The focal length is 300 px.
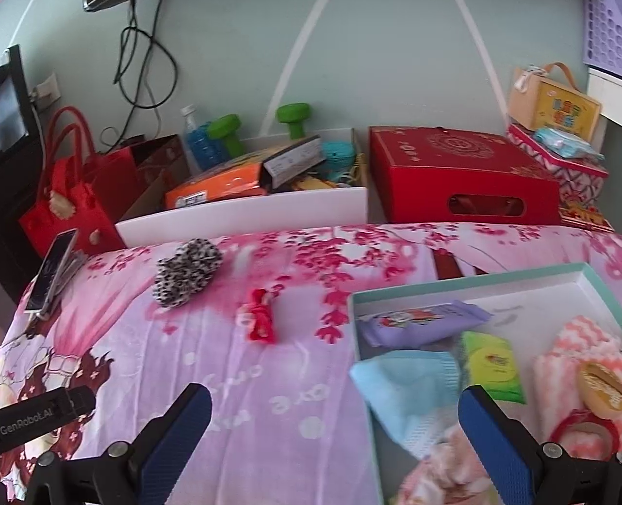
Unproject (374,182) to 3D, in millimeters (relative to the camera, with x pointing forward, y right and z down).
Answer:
(569, 122, -139)

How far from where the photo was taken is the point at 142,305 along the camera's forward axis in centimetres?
32.2

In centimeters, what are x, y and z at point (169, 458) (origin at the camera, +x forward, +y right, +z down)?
(6.3, -4.3, 5.7)

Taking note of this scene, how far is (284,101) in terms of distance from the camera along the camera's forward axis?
0.61 meters

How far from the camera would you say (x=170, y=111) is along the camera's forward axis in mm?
612

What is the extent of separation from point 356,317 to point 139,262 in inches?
12.78

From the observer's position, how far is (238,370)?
244 mm

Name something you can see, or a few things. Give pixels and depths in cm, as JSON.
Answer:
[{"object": "tray", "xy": [529, 304], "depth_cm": 24.8}, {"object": "spotted scrunchie", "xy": [188, 271], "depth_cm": 31.7}, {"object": "red bow", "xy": [259, 321], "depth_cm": 25.8}]

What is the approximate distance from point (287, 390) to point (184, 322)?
0.14m

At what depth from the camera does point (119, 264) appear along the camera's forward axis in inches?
15.82

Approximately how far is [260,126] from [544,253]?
2.024 ft

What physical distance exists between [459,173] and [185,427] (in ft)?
1.56

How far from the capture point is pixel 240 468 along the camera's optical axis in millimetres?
173

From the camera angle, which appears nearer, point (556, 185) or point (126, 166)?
point (556, 185)

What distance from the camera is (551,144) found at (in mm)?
424

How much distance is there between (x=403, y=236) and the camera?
0.36m

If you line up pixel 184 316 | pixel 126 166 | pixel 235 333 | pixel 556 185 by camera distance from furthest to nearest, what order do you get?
pixel 126 166
pixel 556 185
pixel 184 316
pixel 235 333

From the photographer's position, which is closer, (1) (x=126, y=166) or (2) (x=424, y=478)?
(2) (x=424, y=478)
